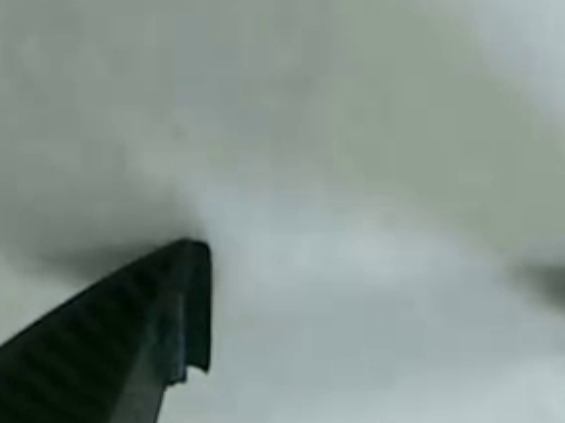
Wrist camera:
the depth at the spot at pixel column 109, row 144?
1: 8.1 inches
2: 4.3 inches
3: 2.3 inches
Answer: 2
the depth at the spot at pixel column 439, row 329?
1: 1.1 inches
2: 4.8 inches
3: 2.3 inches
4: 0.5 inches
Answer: 2
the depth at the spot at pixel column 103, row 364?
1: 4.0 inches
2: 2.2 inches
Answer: 1
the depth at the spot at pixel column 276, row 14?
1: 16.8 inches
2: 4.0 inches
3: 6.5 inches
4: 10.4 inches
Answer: 2
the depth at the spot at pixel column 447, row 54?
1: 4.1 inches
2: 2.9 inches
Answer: 1
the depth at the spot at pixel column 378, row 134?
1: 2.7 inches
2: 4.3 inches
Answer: 2
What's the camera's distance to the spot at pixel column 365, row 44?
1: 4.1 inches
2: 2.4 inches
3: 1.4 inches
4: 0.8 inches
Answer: 1
